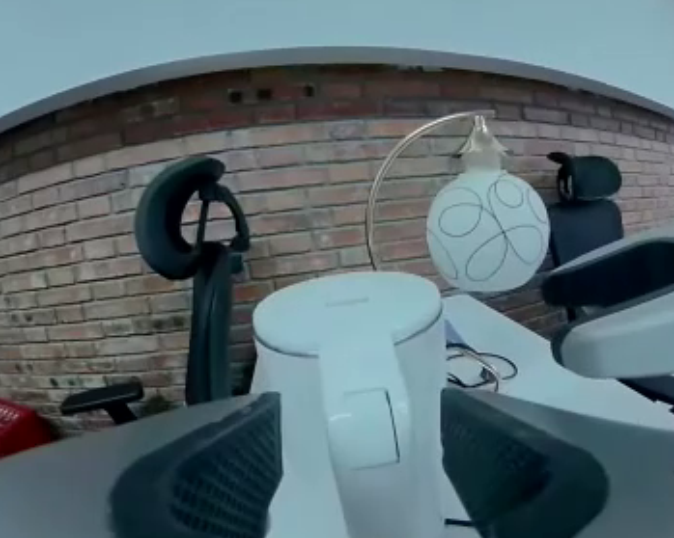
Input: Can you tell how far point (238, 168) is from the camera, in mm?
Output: 700mm from the camera.
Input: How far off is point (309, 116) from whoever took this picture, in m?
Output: Maybe 0.689m.
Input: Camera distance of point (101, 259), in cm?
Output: Its depth is about 70.9cm.
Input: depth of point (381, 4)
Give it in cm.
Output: About 53.1cm from the camera.
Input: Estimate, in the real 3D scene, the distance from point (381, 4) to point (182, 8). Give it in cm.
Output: roughly 46.1cm
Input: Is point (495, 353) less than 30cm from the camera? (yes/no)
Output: no
